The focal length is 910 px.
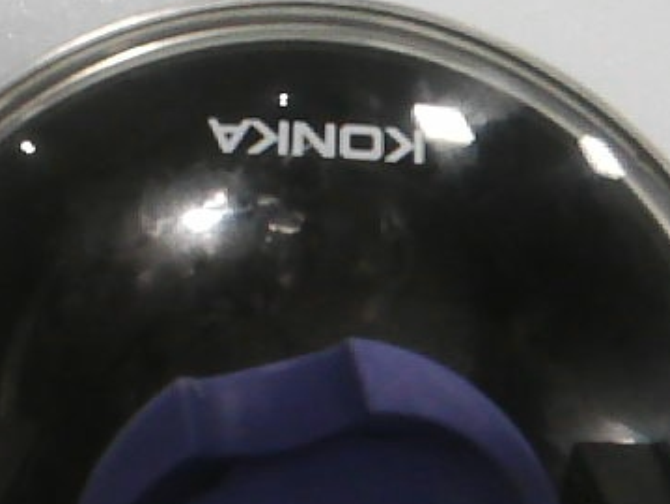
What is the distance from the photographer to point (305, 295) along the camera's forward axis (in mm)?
146

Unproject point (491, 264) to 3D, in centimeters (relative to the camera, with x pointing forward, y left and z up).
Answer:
(15.3, -2.6, -0.2)

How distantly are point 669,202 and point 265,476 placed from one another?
0.317ft

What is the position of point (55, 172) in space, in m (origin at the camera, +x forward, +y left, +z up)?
(0.150, 0.046, 0.013)

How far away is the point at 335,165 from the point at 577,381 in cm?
5.5

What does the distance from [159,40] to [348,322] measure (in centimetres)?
5.6

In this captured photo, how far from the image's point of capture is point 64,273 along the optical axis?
0.147 m

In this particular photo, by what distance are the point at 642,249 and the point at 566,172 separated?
19 mm

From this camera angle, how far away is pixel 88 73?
0.152 meters

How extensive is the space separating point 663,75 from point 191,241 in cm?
16.4

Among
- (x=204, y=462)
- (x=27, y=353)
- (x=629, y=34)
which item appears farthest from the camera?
(x=629, y=34)

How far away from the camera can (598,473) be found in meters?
0.097

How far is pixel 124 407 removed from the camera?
0.468 feet

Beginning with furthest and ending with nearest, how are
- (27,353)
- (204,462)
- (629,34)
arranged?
(629,34)
(27,353)
(204,462)

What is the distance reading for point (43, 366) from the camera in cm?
14.6

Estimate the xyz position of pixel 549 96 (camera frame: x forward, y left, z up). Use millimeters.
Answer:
(158, -37, 26)

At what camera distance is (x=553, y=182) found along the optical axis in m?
0.156

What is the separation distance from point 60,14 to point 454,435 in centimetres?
19.0

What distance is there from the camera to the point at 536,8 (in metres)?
0.253

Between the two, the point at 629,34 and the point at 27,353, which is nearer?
the point at 27,353

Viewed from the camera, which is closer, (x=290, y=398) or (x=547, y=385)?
(x=290, y=398)

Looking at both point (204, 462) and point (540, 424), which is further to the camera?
point (540, 424)

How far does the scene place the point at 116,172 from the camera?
0.148 meters
